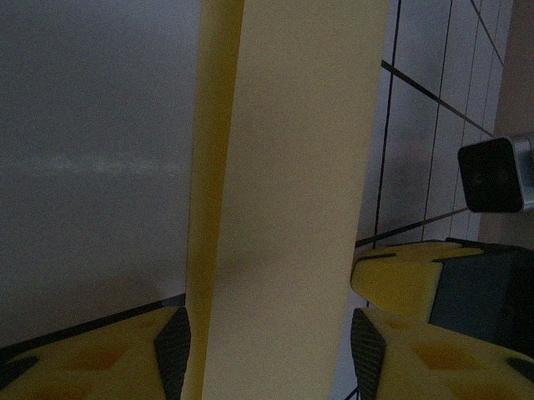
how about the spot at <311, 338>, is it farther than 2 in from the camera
Yes
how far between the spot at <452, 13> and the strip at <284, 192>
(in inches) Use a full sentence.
From the spot at <452, 13> to the strip at <284, 192> it is 9.9 in.
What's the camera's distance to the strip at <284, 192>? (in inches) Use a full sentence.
From the viewpoint of this photo, the strip at <284, 192> is 4.4 in away.
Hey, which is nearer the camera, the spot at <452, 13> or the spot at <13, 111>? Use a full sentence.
Of the spot at <452, 13> and the spot at <13, 111>, the camera is closer to the spot at <13, 111>.
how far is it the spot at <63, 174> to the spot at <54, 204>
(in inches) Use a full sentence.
The spot at <63, 174> and the spot at <54, 204> are 0.3 in apart.
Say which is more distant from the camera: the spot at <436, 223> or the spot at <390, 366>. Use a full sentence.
Of the spot at <436, 223> and the spot at <390, 366>, the more distant from the viewpoint is the spot at <436, 223>.
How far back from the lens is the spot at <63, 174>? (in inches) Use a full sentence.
In camera coordinates, the spot at <63, 174> has a depth of 2.8 in.
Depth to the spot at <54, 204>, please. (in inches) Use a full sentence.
The spot at <54, 204> is at a depth of 2.8 in.
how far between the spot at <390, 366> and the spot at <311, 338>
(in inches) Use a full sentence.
The Euclidean distance from the spot at <390, 366> to the spot at <311, 338> measures 3.1 in.
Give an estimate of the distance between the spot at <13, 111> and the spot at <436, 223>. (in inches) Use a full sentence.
The straight-line distance between the spot at <13, 111> and the spot at <436, 223> is 12.7 in.
